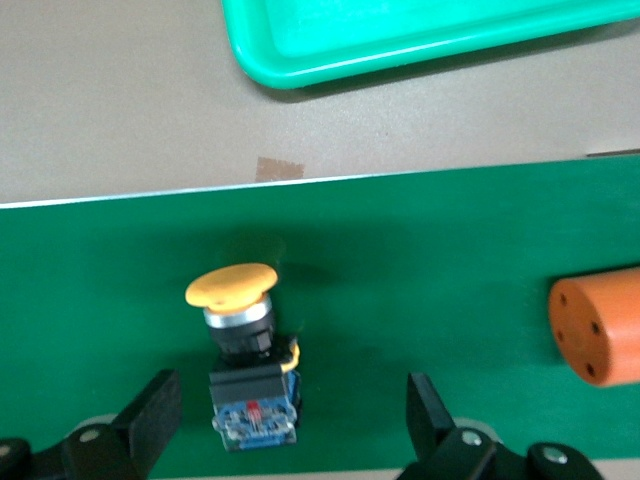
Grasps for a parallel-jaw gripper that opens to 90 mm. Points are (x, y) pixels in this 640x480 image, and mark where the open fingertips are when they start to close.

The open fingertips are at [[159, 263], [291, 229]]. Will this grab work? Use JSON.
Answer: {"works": false, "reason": "misses"}

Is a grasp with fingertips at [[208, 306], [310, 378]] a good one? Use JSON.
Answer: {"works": false, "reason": "finger_hits_object"}

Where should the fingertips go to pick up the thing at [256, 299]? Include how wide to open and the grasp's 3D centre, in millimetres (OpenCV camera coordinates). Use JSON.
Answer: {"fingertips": [[200, 355], [321, 329]], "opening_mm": 57, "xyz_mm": [-28, 46, 176]}

